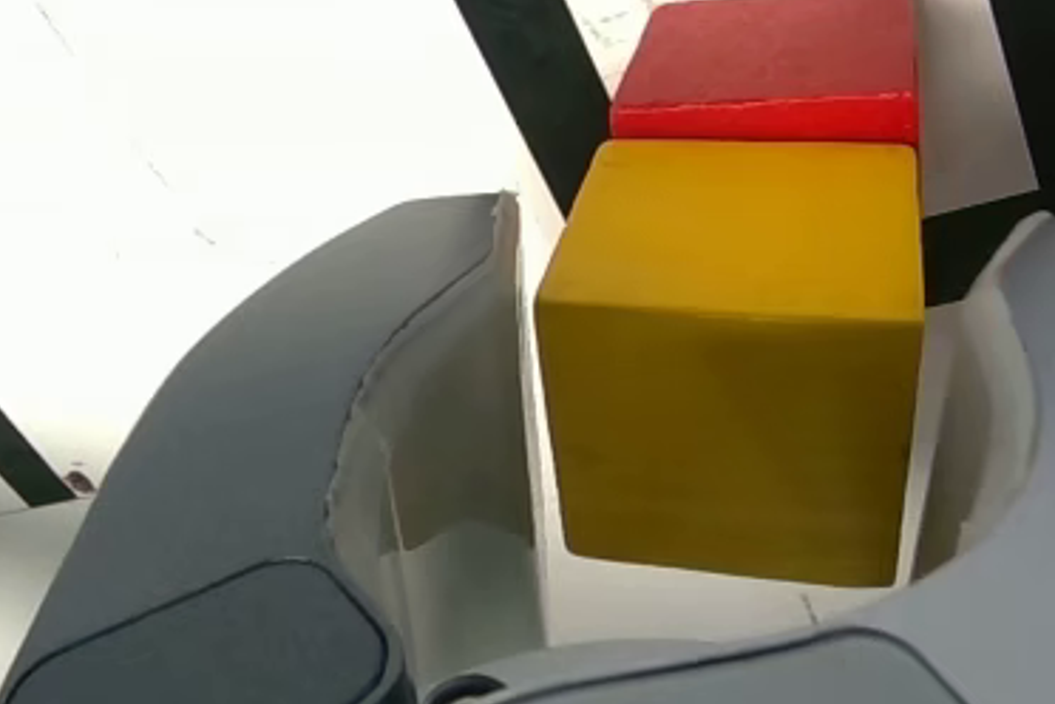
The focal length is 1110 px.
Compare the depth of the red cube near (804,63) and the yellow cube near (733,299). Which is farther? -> red cube
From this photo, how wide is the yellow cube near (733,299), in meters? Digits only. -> 0.039
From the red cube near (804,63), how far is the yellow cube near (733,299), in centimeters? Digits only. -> 4.9
